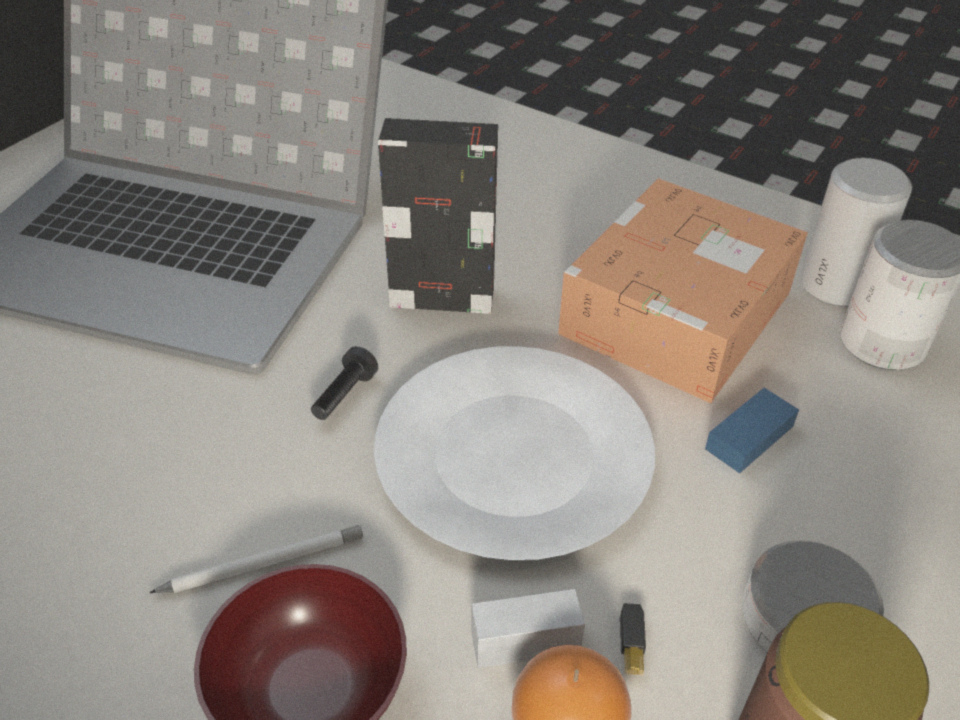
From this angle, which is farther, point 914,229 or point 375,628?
point 914,229

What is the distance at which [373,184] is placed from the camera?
1.02 m

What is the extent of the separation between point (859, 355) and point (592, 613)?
353 millimetres

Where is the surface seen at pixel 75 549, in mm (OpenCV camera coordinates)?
(-289, 135, 683)

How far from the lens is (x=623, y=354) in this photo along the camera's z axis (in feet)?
2.68

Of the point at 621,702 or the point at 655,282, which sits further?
the point at 655,282

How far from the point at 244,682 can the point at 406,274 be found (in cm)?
38.0

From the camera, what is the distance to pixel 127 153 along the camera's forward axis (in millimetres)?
1008

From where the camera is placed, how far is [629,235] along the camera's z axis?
0.84 m

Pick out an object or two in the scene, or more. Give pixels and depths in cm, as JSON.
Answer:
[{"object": "can", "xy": [851, 226], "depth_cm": 82.1}, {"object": "block", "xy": [525, 626], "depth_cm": 60.3}]

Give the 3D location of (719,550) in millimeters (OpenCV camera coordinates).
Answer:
(172, 137, 688)

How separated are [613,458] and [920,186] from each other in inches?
87.08

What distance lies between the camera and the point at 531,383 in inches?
31.32

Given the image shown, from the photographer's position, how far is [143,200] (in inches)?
38.23

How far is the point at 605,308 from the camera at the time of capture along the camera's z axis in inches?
31.44

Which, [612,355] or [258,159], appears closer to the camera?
[612,355]

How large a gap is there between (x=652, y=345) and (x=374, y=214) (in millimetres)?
342

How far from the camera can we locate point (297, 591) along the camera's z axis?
2.061ft
